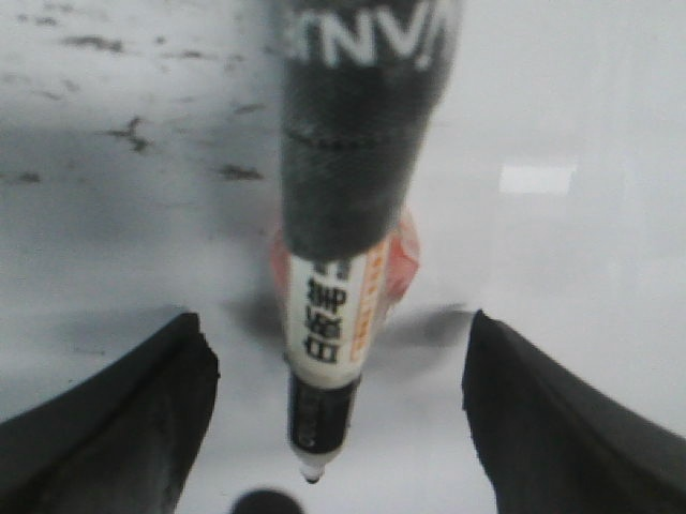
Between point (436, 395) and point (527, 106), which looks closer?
point (527, 106)

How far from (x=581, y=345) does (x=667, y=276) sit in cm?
3.2

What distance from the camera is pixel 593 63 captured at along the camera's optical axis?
0.290 feet

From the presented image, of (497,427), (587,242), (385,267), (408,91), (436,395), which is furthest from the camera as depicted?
(436,395)

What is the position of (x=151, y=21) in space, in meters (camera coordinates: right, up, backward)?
(-0.029, 0.032, -0.079)

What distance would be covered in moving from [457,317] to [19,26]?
11.2cm

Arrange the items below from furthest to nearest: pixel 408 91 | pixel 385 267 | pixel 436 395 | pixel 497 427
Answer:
pixel 436 395, pixel 497 427, pixel 385 267, pixel 408 91

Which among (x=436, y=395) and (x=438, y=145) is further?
(x=436, y=395)

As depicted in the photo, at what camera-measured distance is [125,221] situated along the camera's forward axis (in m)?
0.107

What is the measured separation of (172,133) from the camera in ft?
0.306

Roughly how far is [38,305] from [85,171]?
0.156 ft

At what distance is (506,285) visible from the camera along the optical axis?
0.436 feet

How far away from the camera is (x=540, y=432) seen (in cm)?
8.5

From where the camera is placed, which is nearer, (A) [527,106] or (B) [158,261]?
(A) [527,106]

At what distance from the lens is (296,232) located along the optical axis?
0.236ft

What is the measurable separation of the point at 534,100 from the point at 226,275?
2.91 inches

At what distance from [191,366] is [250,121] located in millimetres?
51

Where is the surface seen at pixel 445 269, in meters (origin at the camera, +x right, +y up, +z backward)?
(0.024, -0.009, -0.126)

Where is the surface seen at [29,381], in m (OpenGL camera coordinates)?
(-0.089, -0.042, -0.150)

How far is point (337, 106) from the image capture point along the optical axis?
0.195 ft

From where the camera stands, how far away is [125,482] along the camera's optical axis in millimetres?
81

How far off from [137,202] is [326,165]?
56 mm

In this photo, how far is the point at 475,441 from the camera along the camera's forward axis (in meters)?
0.115
